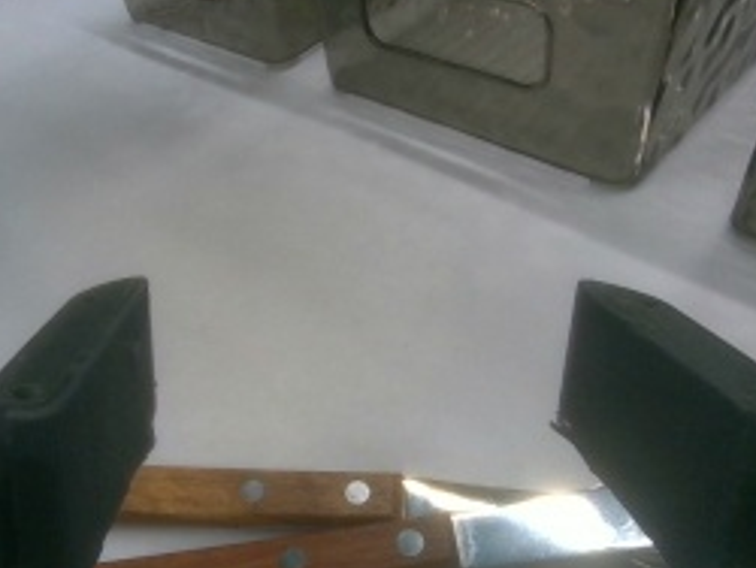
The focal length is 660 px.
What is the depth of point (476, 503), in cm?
16.0
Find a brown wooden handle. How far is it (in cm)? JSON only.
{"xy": [234, 497], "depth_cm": 16.5}
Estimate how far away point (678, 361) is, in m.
0.075
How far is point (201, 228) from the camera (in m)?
0.262
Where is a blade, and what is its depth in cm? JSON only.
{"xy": [560, 524], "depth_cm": 14.3}
